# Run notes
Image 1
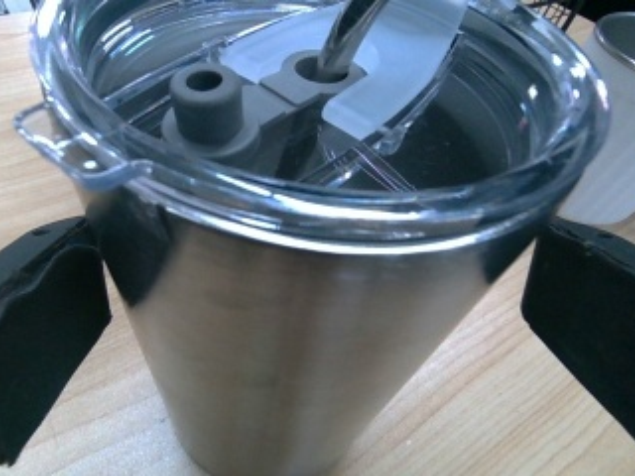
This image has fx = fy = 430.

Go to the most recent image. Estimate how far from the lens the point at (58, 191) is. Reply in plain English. It's 25 centimeters away.
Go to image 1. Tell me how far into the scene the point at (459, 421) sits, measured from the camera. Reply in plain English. Around 20 centimeters.
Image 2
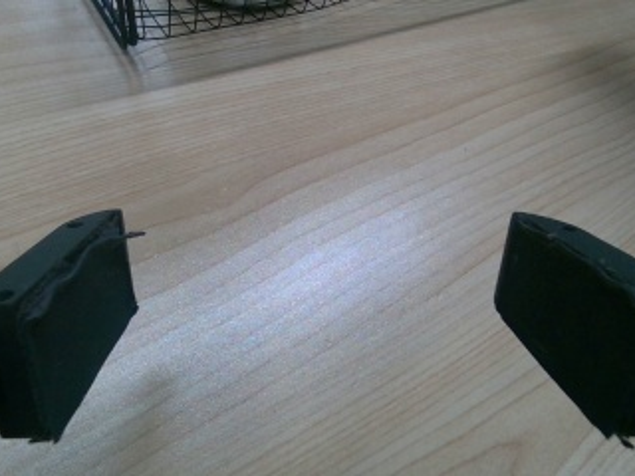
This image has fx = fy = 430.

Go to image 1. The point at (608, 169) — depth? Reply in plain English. Approximately 26 centimeters.
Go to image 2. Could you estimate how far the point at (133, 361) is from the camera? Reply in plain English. 13 centimeters.
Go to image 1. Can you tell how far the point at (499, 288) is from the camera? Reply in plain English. 25 centimeters.
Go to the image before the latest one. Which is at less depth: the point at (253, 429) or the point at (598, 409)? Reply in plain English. The point at (253, 429) is closest.
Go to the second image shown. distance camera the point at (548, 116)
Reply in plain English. Its depth is about 25 centimeters.
